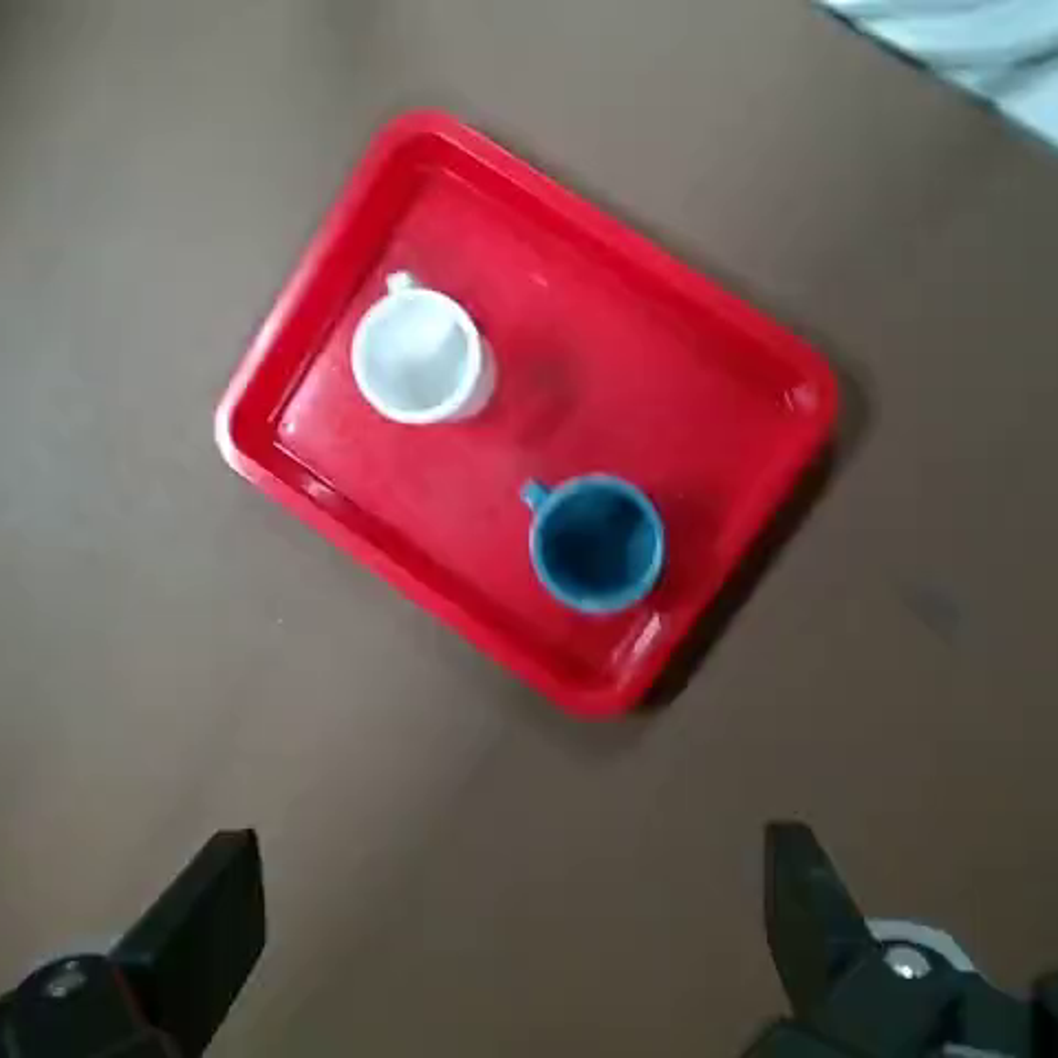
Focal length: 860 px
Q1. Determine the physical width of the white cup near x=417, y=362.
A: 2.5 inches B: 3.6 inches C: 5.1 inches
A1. B

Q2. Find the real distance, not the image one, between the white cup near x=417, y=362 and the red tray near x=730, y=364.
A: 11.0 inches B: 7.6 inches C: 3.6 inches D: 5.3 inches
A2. B

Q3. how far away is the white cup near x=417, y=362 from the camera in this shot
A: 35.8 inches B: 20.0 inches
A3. B

